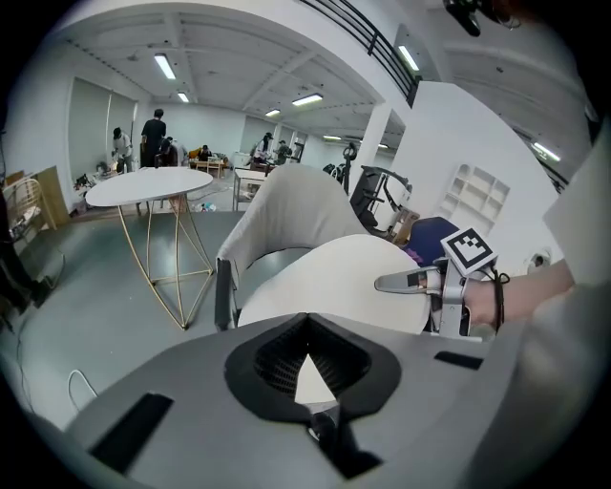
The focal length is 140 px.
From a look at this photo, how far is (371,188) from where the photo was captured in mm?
1845

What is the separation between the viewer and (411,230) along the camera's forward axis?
41.97 inches

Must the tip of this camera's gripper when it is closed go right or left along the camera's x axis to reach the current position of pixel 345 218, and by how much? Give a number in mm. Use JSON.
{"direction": "right", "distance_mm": 127}

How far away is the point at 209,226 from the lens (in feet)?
4.376

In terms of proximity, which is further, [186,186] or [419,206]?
[419,206]

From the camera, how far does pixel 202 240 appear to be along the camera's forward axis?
3.718 ft

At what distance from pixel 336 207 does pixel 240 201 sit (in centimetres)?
162.8

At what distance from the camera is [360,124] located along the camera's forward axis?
3.509 meters

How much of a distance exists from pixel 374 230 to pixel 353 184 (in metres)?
0.989

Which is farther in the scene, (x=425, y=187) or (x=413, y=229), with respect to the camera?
(x=425, y=187)

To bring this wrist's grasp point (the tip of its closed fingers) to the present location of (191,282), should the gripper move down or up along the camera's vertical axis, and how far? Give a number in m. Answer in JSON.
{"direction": "down", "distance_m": 0.190}

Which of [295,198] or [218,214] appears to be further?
[218,214]

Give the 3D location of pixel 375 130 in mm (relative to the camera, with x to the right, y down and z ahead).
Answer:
(1237, -1993, 1997)

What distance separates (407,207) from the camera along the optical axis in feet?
8.083

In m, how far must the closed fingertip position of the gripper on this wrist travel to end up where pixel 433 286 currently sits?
0.196

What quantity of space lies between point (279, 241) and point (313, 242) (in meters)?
0.128

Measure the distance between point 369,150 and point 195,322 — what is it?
3099mm

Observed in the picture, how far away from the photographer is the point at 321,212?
46.6 cm

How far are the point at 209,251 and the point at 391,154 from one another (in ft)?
18.440

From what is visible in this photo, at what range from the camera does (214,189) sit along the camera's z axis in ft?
9.701

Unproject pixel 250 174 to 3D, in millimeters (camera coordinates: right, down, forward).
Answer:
(-712, -910, 1716)

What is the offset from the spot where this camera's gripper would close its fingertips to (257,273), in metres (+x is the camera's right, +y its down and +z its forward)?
(-0.360, 0.167, 0.912)

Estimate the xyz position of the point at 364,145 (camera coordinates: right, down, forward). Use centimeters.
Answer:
(105.7, -175.8, 218.5)

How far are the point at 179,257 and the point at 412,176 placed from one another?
11.979ft

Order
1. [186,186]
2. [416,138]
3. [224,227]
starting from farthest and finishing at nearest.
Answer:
[416,138]
[224,227]
[186,186]

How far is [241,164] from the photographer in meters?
5.125

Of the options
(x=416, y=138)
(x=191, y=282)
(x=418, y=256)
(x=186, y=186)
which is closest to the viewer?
(x=186, y=186)
